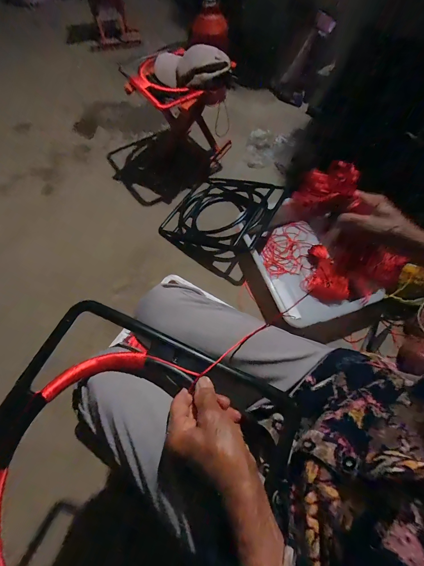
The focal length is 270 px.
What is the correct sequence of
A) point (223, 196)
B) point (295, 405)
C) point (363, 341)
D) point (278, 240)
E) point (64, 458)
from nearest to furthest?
point (295, 405), point (64, 458), point (363, 341), point (278, 240), point (223, 196)

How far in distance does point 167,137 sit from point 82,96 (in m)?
0.44

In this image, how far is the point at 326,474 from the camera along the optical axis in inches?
10.20

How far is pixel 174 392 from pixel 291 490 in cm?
16.2

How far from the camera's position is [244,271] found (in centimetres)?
87.4

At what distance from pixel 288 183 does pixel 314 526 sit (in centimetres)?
89.8

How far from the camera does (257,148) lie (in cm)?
115.4

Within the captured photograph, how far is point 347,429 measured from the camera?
10.85 inches

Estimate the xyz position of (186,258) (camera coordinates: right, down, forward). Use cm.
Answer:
(-8.7, -8.7, 93.2)

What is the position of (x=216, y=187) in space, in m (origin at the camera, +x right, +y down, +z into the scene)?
(0.018, -0.380, 1.053)

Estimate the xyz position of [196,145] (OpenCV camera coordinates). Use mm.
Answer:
(-70, -611, 1176)

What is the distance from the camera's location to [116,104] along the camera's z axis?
124.6 centimetres

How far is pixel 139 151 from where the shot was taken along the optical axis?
1207 millimetres

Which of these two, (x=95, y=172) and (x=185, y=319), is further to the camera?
(x=95, y=172)

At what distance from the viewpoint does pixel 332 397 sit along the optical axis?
1.078ft

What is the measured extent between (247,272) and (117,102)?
1.06 m

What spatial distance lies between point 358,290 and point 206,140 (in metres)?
0.86

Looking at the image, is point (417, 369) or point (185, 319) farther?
point (417, 369)

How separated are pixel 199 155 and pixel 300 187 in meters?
0.52

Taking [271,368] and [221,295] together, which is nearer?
[271,368]

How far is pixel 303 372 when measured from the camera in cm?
36.4

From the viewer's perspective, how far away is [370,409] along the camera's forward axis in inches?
10.99

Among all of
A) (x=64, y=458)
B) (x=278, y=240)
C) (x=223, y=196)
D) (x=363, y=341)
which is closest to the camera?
(x=64, y=458)
